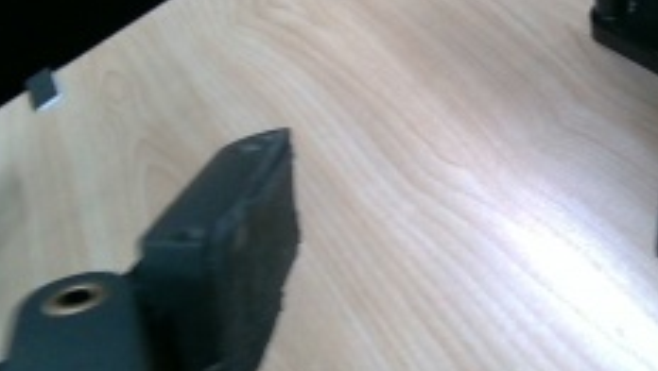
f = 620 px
point column 293, row 60 camera depth: 38 cm
point column 548, row 75 camera depth: 29 cm
point column 571, row 352 camera depth: 21 cm
